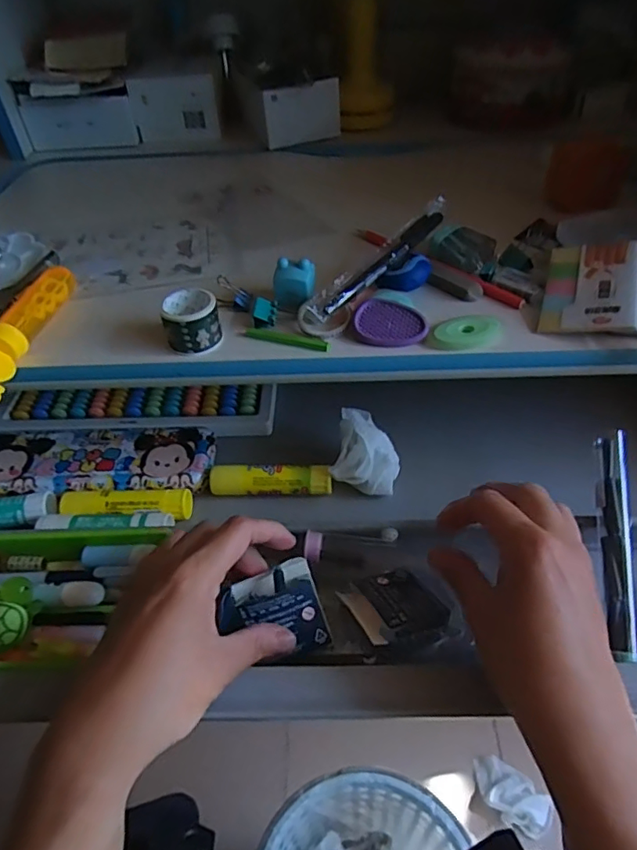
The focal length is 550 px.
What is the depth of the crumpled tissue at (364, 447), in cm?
42.1
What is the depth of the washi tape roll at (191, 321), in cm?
37.2
